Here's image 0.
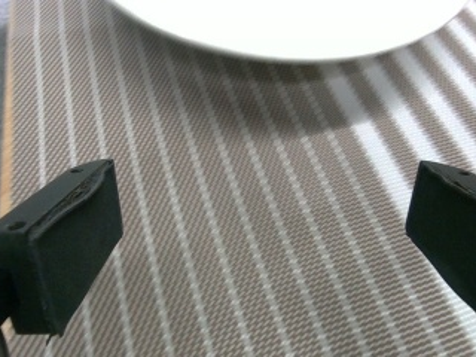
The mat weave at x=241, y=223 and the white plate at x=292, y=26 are 12 cm apart.
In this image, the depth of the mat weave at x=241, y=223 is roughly 13 cm.
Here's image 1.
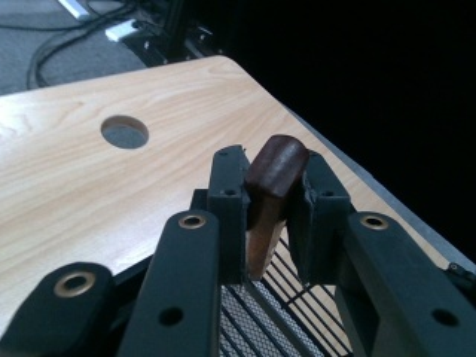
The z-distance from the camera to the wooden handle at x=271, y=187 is 9 cm.
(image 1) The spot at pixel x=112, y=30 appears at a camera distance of 151 cm.
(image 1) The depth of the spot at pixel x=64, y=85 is 35 cm.
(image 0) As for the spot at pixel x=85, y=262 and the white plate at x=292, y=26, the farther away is the white plate at x=292, y=26.
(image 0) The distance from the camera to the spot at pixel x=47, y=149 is 14 cm.
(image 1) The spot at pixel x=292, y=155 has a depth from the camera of 9 cm.
